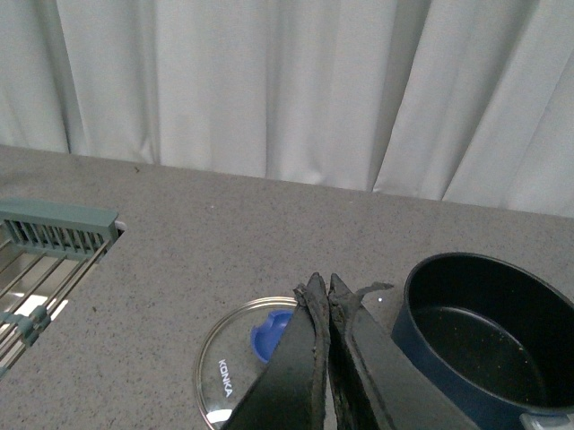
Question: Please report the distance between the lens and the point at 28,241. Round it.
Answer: 0.58 metres

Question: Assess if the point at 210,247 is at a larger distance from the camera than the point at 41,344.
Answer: yes

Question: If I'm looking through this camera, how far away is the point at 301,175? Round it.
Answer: 0.66 metres

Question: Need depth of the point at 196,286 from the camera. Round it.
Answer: 0.44 metres

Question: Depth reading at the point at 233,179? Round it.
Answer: 0.65 metres

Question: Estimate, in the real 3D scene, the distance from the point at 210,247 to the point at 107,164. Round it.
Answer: 0.32 metres

